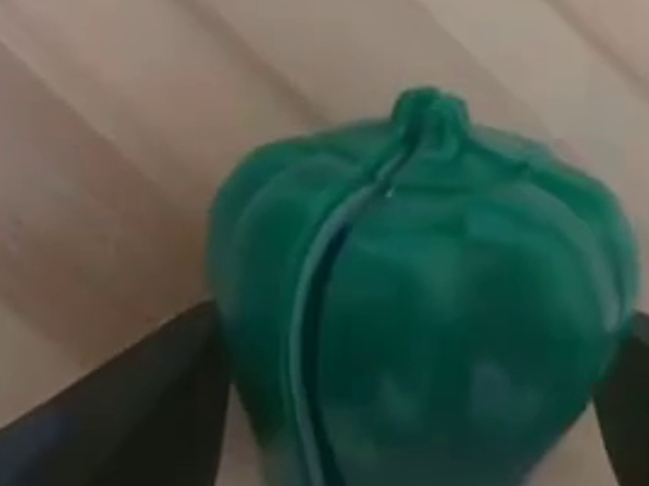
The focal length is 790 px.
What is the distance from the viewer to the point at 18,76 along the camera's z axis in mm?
112

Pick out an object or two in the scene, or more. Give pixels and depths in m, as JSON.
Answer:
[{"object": "green pepper", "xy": [416, 355], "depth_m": 0.083}]

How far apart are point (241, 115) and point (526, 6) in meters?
0.046

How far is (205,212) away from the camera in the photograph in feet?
0.383

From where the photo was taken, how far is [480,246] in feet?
0.272

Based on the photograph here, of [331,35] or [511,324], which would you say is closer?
[511,324]

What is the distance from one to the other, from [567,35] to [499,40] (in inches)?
0.42

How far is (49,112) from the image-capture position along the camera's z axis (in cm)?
11.3

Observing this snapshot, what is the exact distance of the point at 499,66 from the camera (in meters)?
0.118

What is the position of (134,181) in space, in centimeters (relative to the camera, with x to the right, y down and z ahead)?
(-2.8, -0.9, 11.5)

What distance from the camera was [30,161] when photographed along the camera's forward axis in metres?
0.114

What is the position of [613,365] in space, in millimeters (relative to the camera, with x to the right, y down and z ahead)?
(36, 15, 97)

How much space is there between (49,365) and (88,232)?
0.020 meters

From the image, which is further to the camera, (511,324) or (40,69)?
(40,69)

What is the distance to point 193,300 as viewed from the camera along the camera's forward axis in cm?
11.8

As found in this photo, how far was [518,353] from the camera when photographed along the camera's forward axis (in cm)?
8.3

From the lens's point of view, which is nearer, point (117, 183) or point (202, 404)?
point (202, 404)
